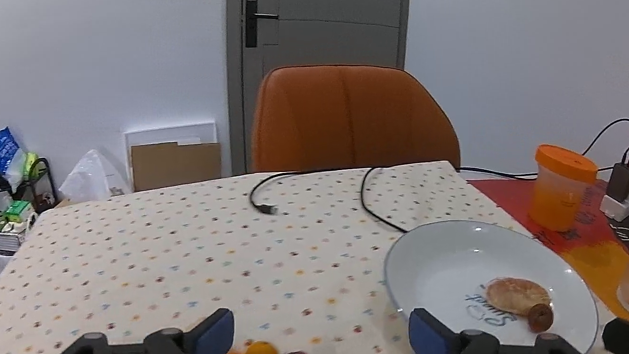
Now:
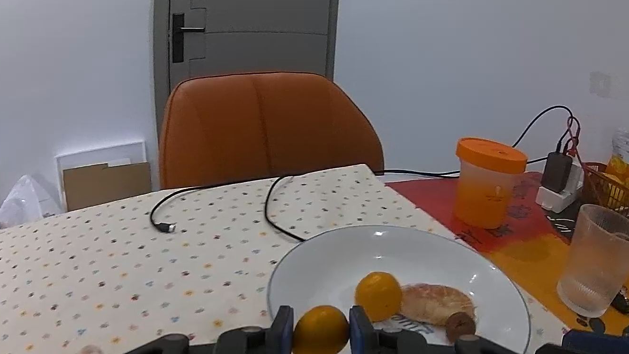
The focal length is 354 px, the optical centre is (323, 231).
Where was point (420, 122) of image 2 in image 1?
[490, 121]
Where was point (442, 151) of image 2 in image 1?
[510, 151]
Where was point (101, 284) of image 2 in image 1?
[207, 260]
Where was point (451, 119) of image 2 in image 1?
[520, 120]
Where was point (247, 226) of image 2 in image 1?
[346, 213]
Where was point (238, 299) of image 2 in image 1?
[347, 280]
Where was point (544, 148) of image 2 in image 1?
[610, 158]
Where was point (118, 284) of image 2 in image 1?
[226, 260]
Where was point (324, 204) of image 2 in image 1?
[414, 196]
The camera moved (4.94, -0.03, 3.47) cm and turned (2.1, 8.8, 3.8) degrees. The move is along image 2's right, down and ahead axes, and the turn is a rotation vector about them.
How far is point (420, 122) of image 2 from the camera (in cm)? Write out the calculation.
Same point in image 1: (490, 121)
Lens distortion: too large to triangulate
Estimated depth ≈ 120.3 cm
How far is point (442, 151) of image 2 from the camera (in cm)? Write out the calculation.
Same point in image 1: (510, 151)
Lens distortion: too large to triangulate
Estimated depth ≈ 113.4 cm
